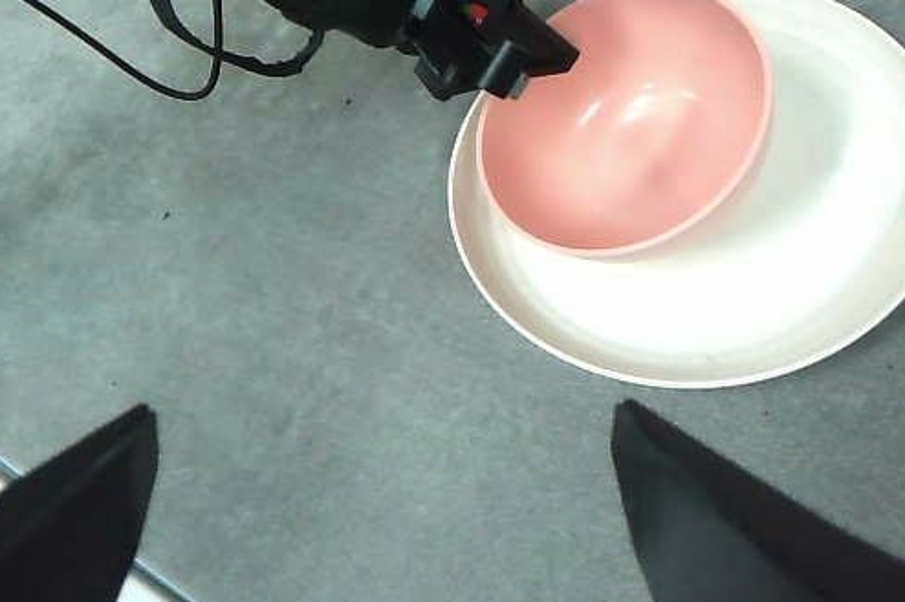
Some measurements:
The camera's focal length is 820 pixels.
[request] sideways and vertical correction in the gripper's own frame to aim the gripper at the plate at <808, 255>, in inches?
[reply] Move the gripper 6.7 in to the right and 2.3 in down.
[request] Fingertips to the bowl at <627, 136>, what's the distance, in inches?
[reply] Roughly 11.7 in.
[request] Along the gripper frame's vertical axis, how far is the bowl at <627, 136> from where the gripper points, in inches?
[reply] For the arm to point straight at the bowl at <627, 136>, its up/down shift in gripper coordinates is 1.0 in down.
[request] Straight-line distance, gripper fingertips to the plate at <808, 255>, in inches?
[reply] 10.8 in from the fingertips.
